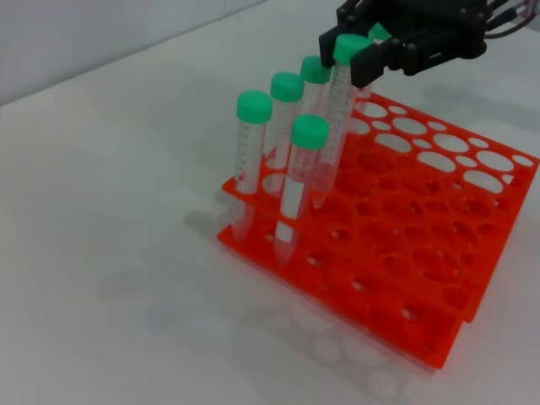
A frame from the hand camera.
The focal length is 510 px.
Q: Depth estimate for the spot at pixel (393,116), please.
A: 44.0 cm.
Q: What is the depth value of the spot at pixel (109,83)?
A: 51.3 cm.
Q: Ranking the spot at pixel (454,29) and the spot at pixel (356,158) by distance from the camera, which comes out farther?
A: The spot at pixel (356,158).
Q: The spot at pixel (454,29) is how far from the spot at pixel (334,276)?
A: 17.0 cm.
